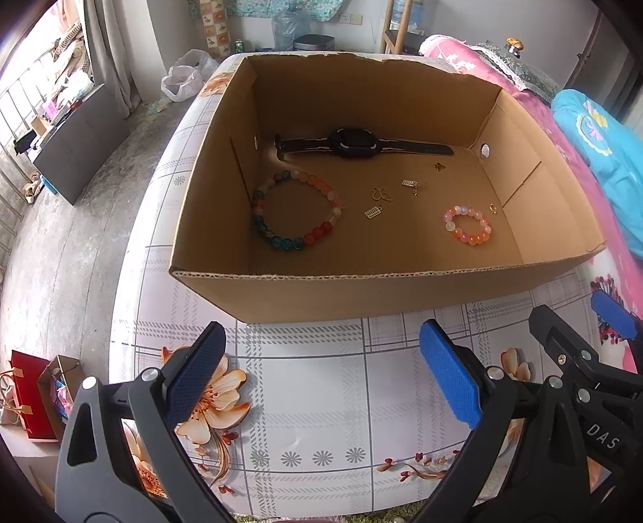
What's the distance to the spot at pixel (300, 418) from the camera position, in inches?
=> about 6 inches
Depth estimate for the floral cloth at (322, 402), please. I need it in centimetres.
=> about 16 centimetres
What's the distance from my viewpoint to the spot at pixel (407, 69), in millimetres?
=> about 189 millimetres
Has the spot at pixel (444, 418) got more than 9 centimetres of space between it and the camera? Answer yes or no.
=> yes
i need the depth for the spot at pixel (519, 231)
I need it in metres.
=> about 0.22 metres
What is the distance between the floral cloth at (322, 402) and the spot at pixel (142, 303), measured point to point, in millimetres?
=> about 180 millimetres
